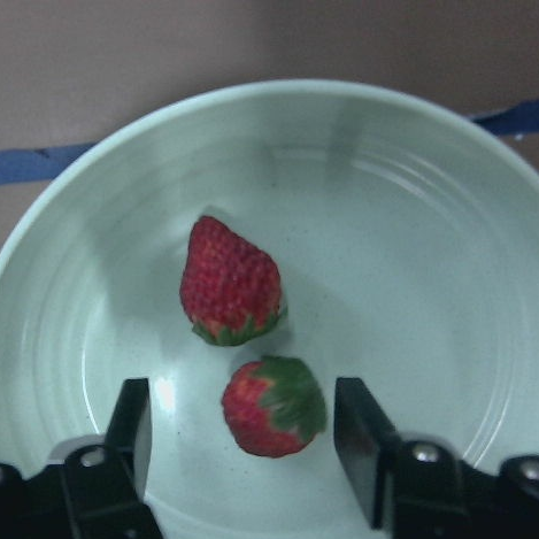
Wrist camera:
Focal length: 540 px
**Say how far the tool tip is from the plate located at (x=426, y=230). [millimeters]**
about 77 millimeters

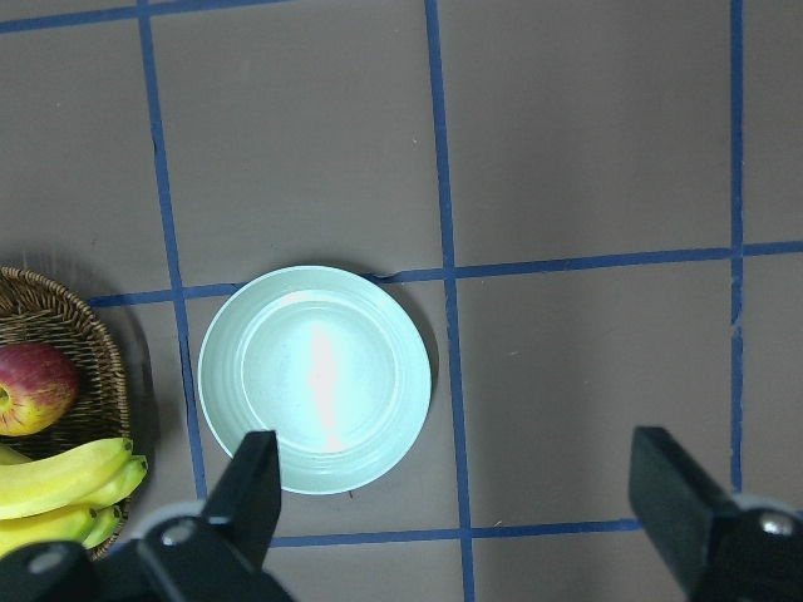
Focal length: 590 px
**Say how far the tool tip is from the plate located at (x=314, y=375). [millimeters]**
about 368 millimeters

